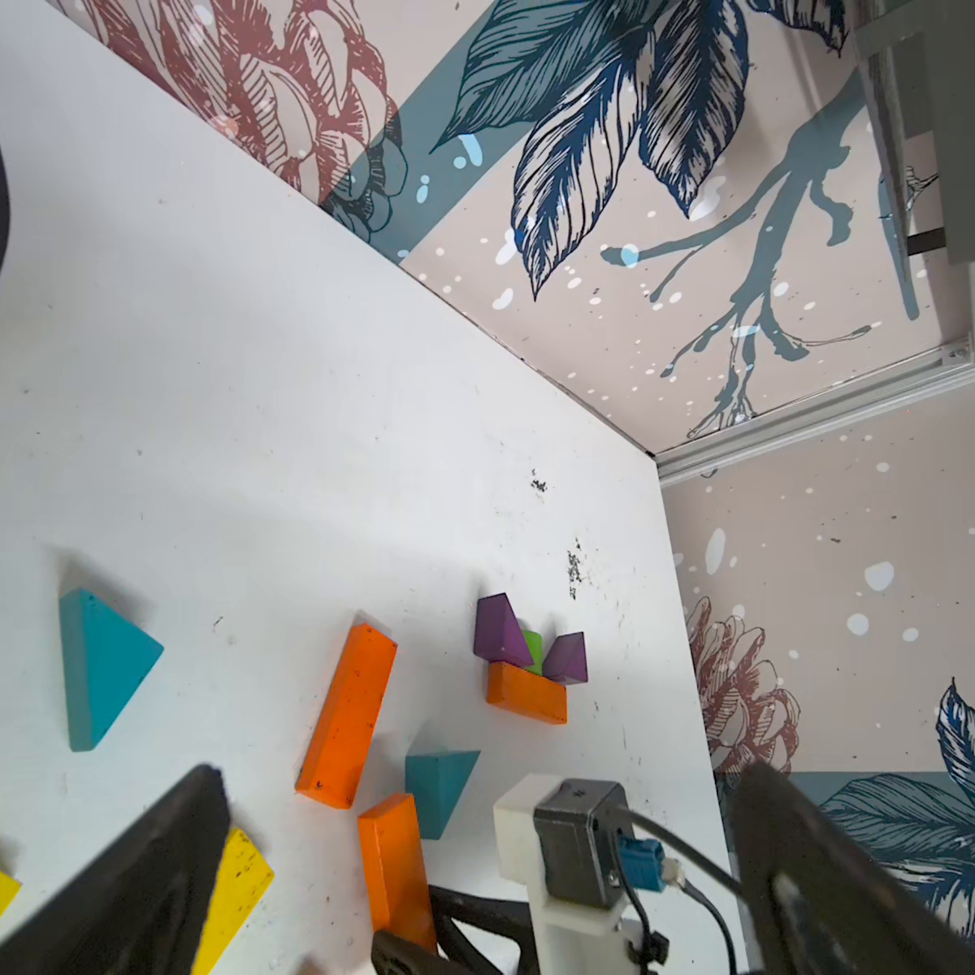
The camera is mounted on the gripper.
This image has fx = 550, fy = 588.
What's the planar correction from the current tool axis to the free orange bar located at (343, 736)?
7.4 centimetres left / 16.7 centimetres down.
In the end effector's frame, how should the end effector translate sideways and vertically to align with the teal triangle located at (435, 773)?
2.5 centimetres left / 20.7 centimetres down.
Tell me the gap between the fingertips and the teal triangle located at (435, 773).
25.9 centimetres.
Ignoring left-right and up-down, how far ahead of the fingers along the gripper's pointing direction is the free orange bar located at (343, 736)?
14.6 centimetres.
